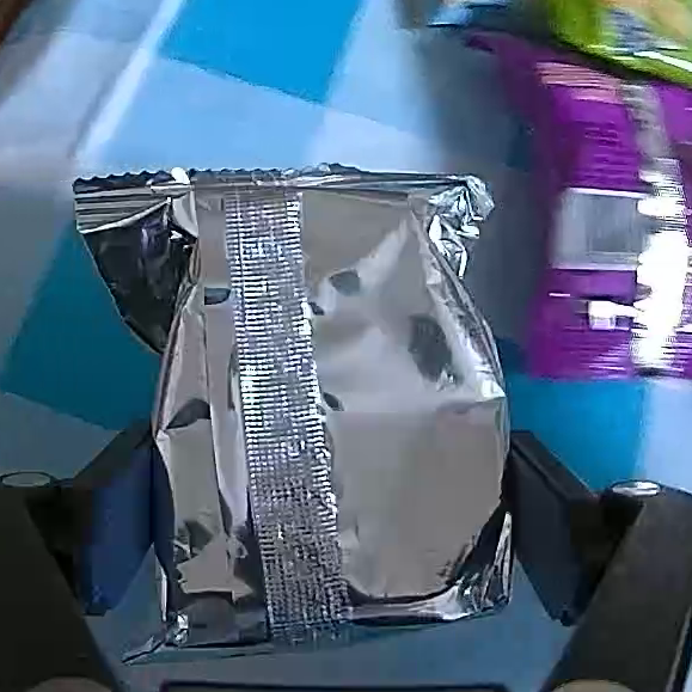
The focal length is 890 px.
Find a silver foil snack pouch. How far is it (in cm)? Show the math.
Location: (330, 406)
Endpoints: (153, 413), (503, 385)
Apparent span = sqrt((503 - 153)^2 + (413 - 385)^2) = 351 px
Real span ≈ 5.0 cm
Distance from the camera = focal length * real span / apparent span = 890 * 5.0 / 351 = 12.7 cm
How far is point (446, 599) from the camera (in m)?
0.11
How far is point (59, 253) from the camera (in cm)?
22.8
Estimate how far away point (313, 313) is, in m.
0.13
